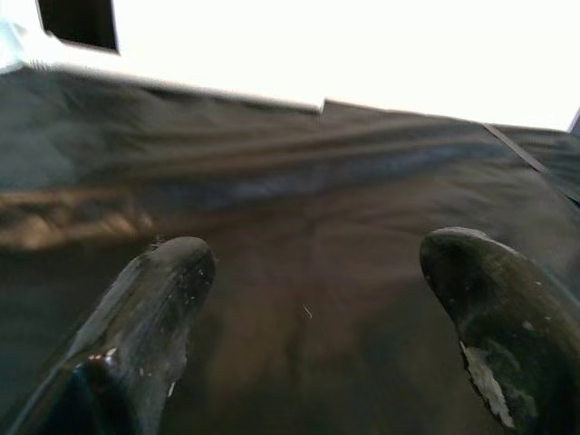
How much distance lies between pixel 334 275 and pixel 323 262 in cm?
1.2

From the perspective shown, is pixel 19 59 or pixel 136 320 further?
pixel 19 59

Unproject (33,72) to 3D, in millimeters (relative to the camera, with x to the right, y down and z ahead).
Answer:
(-323, -176, 458)

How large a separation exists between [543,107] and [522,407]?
0.746 metres

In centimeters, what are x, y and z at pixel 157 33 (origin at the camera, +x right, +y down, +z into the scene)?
(-23.2, -31.0, 63.0)

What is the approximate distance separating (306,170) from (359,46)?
41.2cm

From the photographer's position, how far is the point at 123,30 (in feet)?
2.073

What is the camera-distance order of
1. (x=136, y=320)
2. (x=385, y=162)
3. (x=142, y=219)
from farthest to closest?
(x=385, y=162) → (x=142, y=219) → (x=136, y=320)

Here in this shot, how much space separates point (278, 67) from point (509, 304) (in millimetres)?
635

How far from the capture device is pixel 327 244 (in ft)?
0.730

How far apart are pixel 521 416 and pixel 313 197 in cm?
20.7

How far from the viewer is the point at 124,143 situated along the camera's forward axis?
31.9cm

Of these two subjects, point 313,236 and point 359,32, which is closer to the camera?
point 313,236

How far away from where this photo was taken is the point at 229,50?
632 mm

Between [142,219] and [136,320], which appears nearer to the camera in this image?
[136,320]

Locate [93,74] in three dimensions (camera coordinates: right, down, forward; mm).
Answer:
(-269, -188, 496)

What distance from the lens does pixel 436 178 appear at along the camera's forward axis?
34.1 centimetres

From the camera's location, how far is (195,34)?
62.7 centimetres

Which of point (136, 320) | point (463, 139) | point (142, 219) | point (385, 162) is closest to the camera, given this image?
point (136, 320)

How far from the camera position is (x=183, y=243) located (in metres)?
0.090

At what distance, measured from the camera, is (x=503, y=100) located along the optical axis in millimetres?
644

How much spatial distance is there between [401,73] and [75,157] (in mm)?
537

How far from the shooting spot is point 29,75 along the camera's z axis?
442 mm
